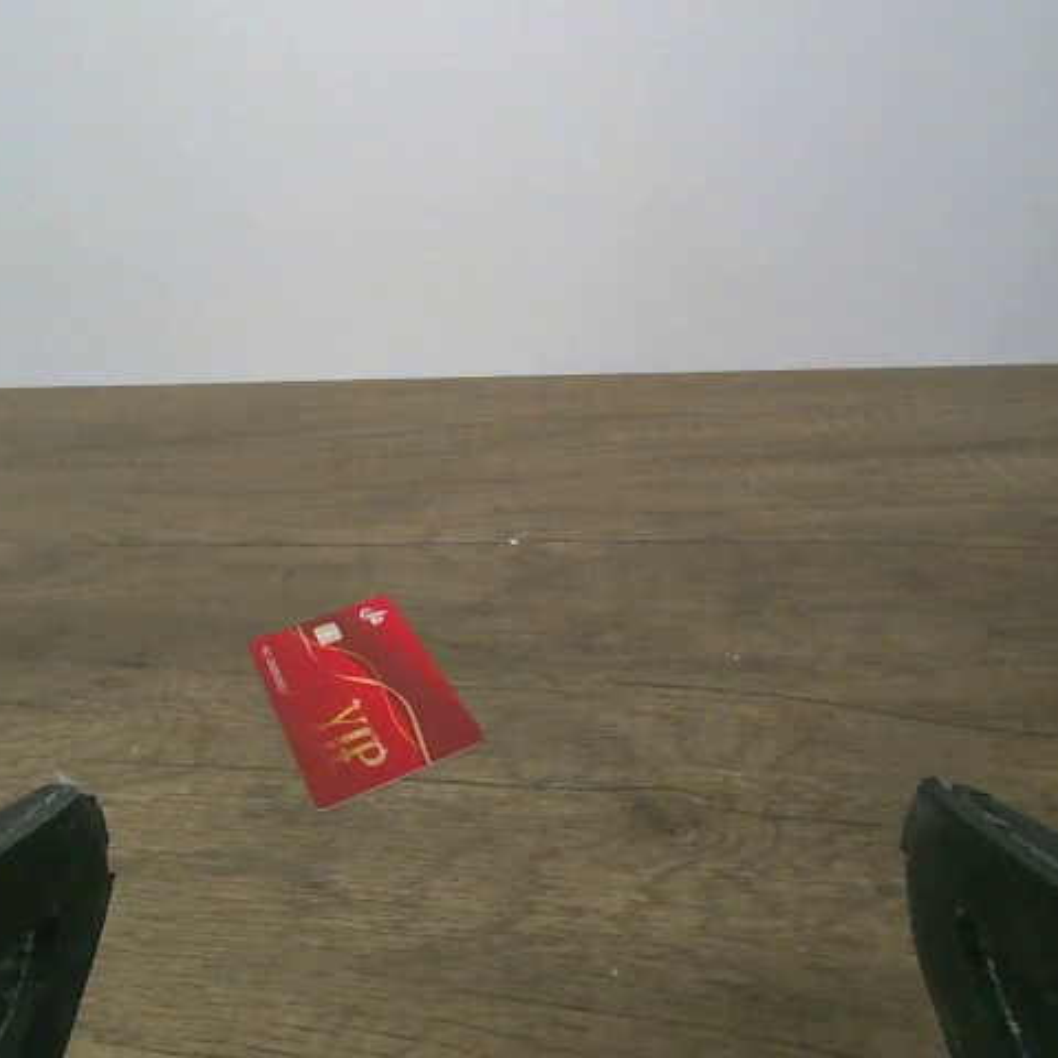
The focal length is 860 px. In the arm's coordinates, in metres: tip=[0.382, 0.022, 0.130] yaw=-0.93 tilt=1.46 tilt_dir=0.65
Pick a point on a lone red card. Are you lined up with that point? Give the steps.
Lone red card: pixel (362, 702)
Where the gripper would land if lowered straight down: below the picture
Gap right in the picture ≈ -0.051 m
Gap up in the picture ≈ 0.147 m
Picture right, in the arm's axes = (cos(yaw), sin(yaw)) = (cos(-0.93), sin(-0.93)) = (0.598, -0.802)
Picture up, in the arm's axes = (-sin(yaw), cos(yaw)) = (0.802, 0.598)
Move = gap right × picture right + gap up × picture up = -0.051 × (0.598, -0.802) + 0.147 × (0.802, 0.598) = (0.087, 0.129) m
New position = tip + move = (0.382, 0.022) + (0.087, 0.129) = (0.469, 0.151) m
Length of the move = √(0.087² + 0.129²) = 0.156 m
Lined up (within 0.02 m)? 0.156 ≥ 0.02, so no
